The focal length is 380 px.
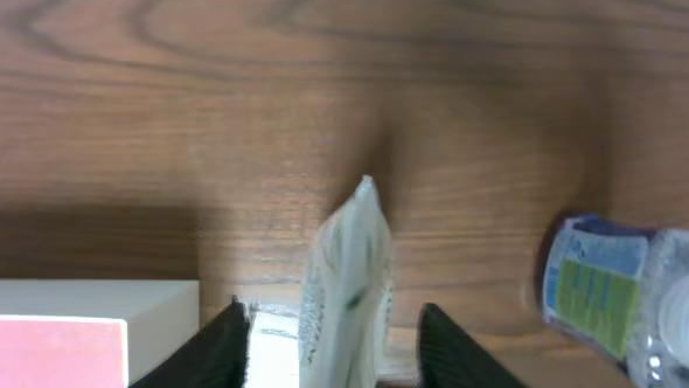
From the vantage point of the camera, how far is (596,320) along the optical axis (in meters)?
0.197

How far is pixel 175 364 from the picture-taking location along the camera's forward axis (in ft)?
0.207

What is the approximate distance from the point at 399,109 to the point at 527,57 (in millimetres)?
96

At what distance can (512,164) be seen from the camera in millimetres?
270

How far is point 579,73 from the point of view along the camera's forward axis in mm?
269

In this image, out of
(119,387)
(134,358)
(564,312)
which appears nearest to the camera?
(134,358)

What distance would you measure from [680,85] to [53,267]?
47.0 cm

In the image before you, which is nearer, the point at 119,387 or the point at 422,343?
the point at 422,343

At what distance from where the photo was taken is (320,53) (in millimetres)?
273

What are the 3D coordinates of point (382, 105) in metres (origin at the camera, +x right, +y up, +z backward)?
(0.027, 0.063, -0.272)

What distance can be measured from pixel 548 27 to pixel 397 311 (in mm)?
227

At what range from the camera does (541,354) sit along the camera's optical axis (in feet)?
0.879

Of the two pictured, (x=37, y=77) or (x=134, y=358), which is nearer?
(x=134, y=358)

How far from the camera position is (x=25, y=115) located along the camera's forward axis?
27.7cm

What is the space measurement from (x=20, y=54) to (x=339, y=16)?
24.3cm

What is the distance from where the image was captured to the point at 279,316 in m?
0.272

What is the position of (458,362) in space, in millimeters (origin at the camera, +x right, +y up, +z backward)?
(20, -30, -67)

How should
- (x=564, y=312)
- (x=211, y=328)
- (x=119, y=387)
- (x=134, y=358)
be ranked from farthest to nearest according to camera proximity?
1. (x=119, y=387)
2. (x=564, y=312)
3. (x=134, y=358)
4. (x=211, y=328)

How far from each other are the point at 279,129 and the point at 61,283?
0.191m

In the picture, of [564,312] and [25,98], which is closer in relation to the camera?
[564,312]

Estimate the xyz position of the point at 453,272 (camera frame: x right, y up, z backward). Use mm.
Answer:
(77, -56, -270)

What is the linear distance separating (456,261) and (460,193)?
0.048 m

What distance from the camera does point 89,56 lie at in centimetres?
27.6
